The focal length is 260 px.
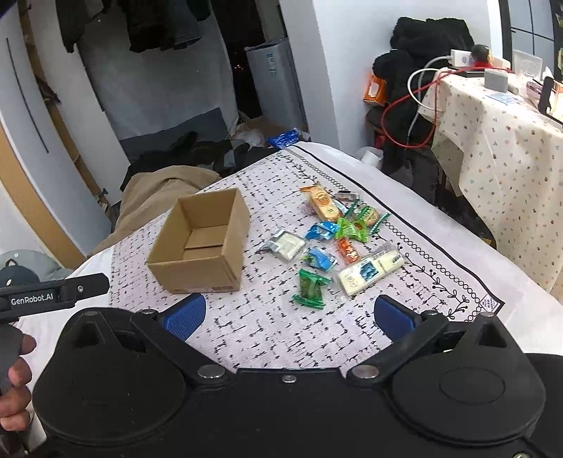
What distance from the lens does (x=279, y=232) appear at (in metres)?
0.505

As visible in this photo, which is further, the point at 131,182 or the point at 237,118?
the point at 237,118

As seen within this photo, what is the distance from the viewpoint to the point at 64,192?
96.7 centimetres

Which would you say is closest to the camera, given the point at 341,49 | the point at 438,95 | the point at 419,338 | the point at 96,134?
the point at 419,338

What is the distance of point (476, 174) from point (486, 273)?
0.550ft

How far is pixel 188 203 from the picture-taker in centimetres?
56.3

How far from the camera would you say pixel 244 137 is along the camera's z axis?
76.67 inches

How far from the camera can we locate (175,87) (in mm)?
1674

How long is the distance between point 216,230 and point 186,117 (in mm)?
1699

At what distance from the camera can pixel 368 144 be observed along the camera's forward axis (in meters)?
1.193

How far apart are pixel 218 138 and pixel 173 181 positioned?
3.645 ft

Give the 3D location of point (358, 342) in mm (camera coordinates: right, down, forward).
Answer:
(100, 158, 345)

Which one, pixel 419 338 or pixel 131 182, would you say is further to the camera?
pixel 131 182

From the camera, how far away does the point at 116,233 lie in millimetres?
794

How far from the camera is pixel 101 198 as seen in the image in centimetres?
163.5

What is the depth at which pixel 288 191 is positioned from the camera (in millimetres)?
637

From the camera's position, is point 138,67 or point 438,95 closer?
point 438,95

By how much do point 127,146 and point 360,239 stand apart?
6.271ft

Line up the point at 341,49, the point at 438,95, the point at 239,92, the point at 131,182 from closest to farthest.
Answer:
the point at 438,95 → the point at 341,49 → the point at 131,182 → the point at 239,92

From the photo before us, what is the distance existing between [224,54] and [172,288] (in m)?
1.987

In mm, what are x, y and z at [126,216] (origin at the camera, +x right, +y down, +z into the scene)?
(-637, -61, 897)

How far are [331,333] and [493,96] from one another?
0.503 meters

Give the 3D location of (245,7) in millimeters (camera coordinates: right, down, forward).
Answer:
(-358, -1844, 1550)
